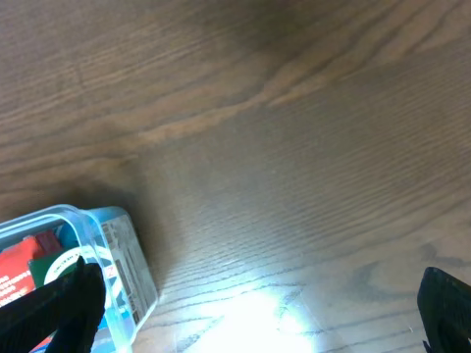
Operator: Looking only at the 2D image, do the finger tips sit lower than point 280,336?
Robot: no
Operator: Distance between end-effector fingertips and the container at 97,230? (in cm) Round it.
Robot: 21
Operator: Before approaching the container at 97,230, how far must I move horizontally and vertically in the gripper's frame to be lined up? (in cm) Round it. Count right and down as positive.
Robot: [-13, 7]
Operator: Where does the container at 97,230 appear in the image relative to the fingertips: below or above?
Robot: above
